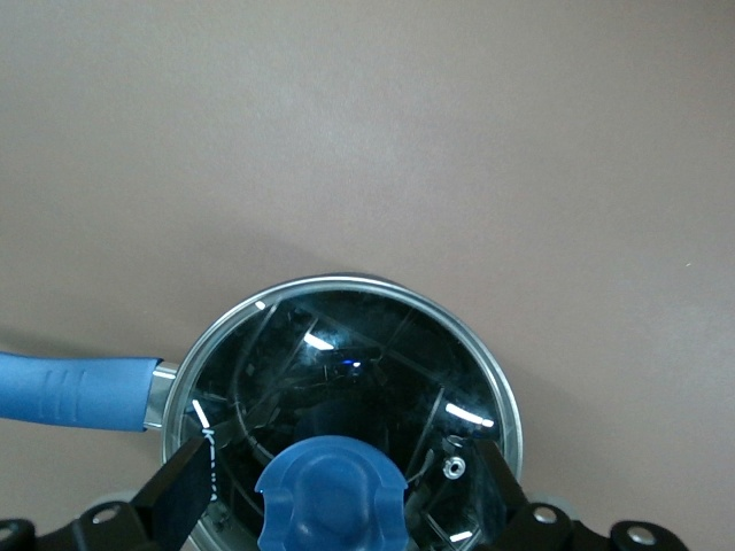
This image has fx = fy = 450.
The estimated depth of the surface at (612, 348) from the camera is 29.2 centimetres.
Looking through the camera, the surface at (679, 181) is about 28.1 centimetres away.
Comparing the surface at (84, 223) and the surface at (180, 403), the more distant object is the surface at (84, 223).
